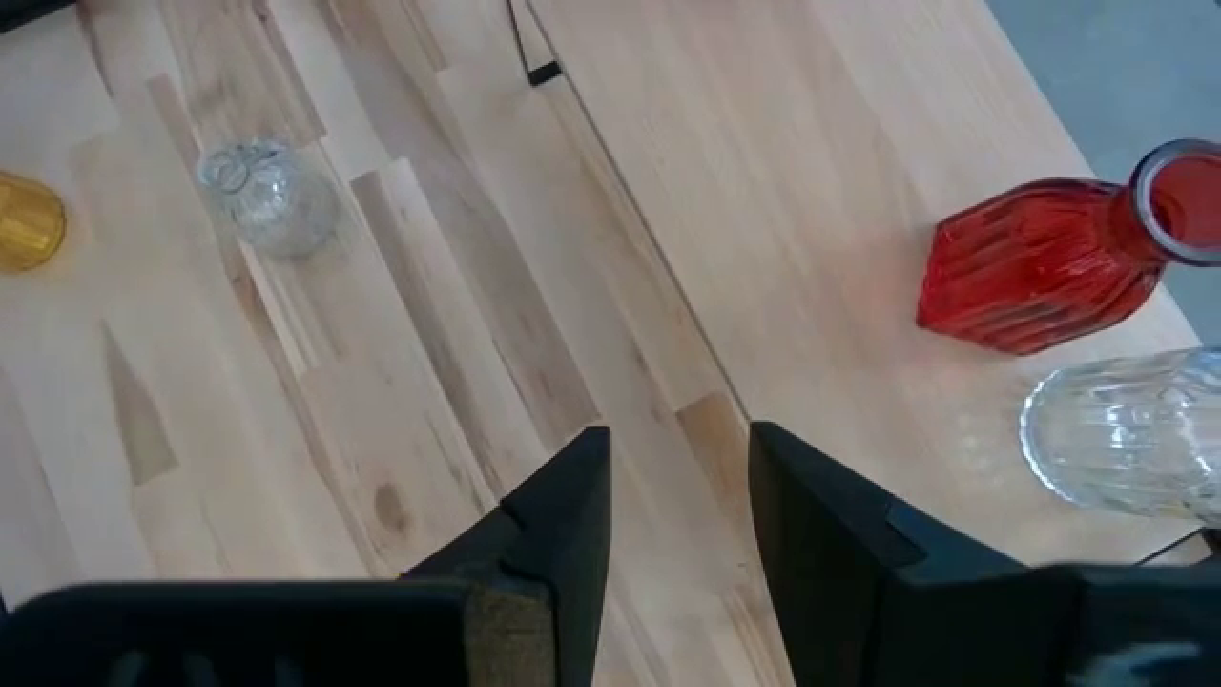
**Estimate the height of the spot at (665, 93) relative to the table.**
~5.8 inches

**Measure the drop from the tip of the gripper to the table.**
~12.2 inches

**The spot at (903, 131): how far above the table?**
~5.8 inches

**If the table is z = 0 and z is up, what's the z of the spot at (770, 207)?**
~5.8 inches

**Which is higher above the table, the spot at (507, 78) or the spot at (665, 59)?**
The spot at (665, 59)

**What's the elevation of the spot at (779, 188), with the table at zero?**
~5.8 inches

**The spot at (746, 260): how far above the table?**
~5.8 inches

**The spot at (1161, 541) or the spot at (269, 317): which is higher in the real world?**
The spot at (1161, 541)

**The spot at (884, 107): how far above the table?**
~5.8 inches

